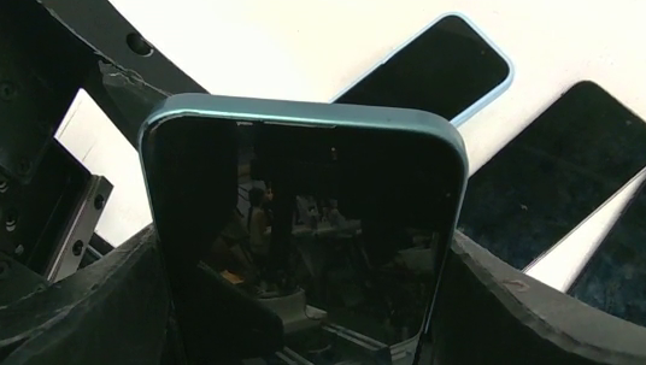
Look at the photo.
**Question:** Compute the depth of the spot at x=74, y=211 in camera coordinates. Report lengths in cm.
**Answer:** 19.5cm

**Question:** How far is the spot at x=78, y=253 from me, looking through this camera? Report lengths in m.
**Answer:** 0.194m

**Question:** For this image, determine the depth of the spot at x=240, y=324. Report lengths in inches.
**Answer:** 5.5in

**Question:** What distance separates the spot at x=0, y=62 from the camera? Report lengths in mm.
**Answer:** 151mm

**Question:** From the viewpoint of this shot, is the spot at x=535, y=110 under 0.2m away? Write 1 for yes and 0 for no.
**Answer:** 0

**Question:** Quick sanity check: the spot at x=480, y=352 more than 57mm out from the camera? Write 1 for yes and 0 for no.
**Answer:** 1

